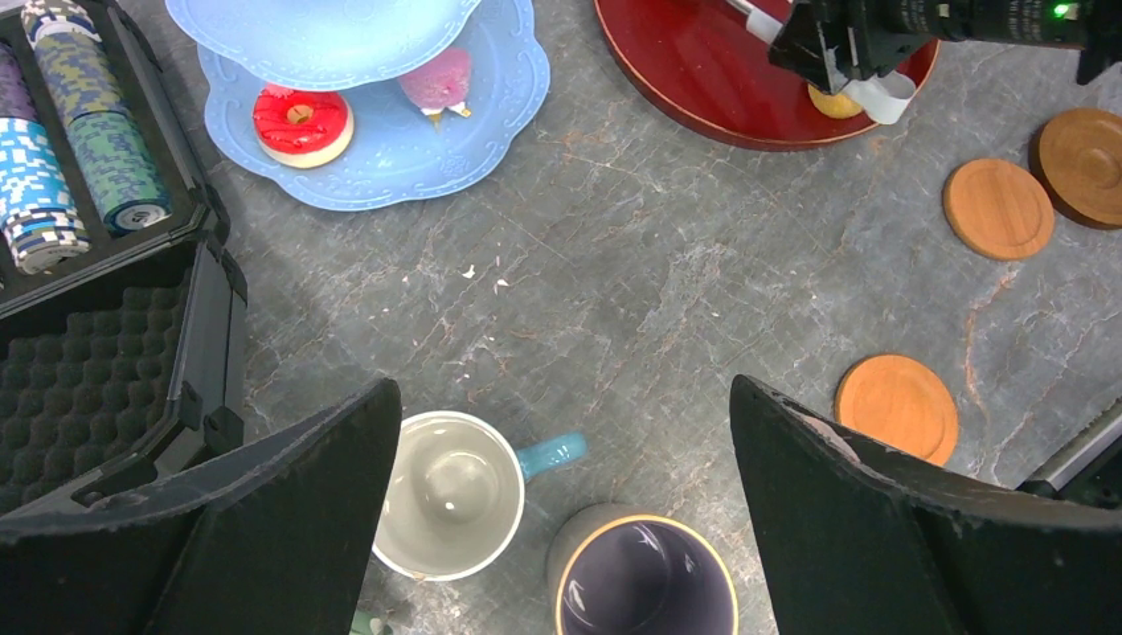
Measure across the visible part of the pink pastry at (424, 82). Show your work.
Physical span: about 5.0 cm
Edge pixels: (398, 82), (469, 82)
Span in the image = 469 - 398 = 71 px
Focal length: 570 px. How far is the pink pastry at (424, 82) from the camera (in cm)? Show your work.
Depth = focal length * physical span / span in the image = 570 * 5.0 / 71 = 40.1 cm
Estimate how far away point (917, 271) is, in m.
0.447
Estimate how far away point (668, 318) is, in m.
0.421
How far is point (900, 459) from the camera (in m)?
0.090
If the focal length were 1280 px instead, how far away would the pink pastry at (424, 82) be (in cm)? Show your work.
Depth = focal length * physical span / span in the image = 1280 * 5.0 / 71 = 90.1 cm
